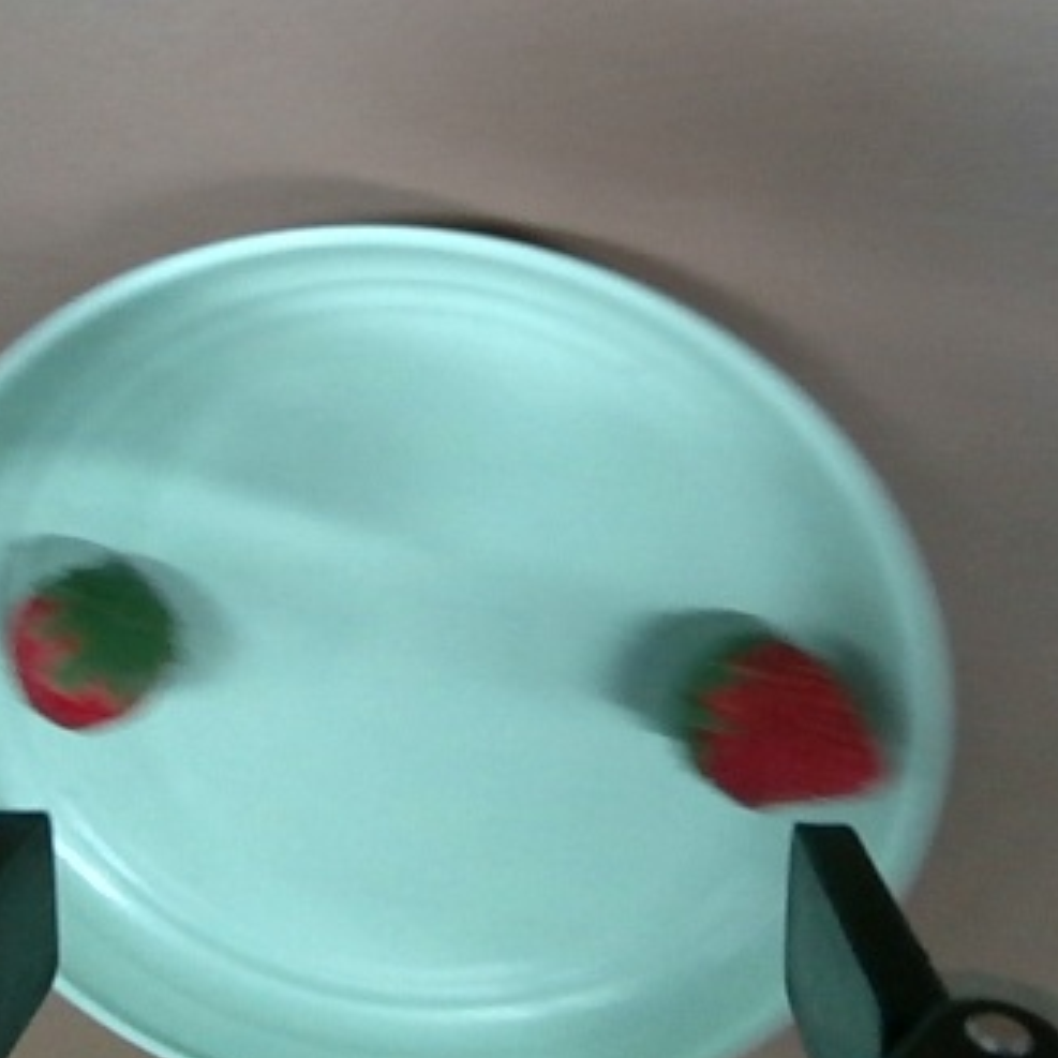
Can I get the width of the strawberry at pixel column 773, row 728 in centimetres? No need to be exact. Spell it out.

three centimetres

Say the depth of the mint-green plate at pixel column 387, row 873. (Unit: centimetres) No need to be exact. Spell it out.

twenty-seven centimetres

